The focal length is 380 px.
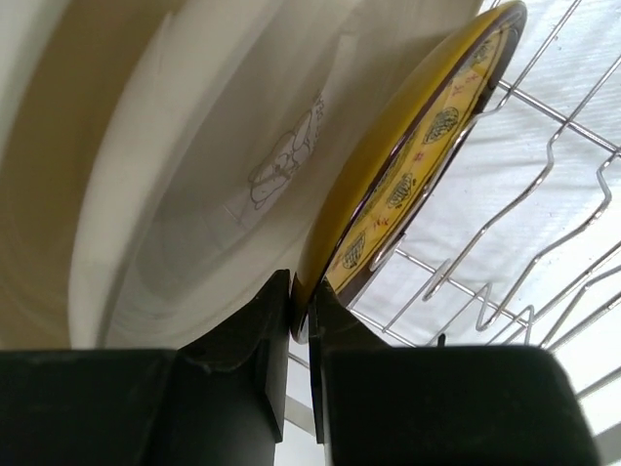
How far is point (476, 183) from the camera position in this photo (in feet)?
0.756

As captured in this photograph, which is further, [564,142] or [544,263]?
[544,263]

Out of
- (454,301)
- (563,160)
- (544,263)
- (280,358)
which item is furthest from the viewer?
(454,301)

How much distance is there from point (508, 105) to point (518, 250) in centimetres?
9.4

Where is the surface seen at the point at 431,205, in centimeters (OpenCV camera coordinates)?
(7.7, -1.7, 24.4)

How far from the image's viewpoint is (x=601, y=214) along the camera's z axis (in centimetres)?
22.3

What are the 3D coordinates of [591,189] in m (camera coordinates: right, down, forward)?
(0.162, -0.025, 0.217)

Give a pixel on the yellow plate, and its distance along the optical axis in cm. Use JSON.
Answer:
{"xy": [414, 185], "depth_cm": 20.3}

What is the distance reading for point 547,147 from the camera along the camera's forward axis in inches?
8.34

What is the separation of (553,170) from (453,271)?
0.087 m

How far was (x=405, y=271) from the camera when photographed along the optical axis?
0.888 ft

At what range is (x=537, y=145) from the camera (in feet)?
0.697

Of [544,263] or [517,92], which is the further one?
[544,263]

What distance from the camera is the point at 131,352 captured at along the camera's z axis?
0.034m

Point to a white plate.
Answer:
(195, 223)

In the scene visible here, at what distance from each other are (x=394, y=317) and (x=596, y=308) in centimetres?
13.4

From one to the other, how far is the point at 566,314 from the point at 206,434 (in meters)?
0.282

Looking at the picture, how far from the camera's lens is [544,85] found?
19.8 centimetres

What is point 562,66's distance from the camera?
19.2 centimetres
